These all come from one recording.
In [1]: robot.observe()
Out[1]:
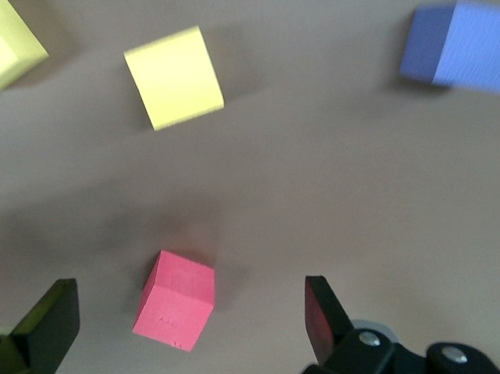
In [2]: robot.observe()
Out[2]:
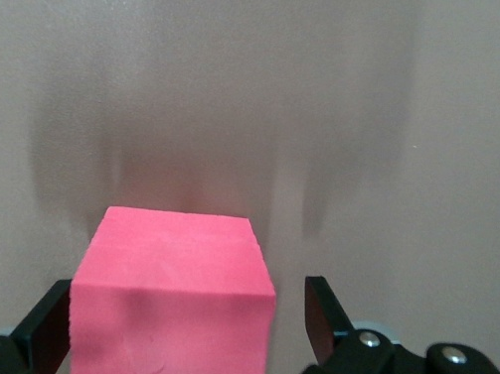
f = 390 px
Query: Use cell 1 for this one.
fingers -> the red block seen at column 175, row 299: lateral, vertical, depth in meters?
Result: left: 0.026 metres / down: 0.105 metres / forward: 0.180 metres
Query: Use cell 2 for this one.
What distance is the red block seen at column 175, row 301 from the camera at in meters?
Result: 0.107 metres
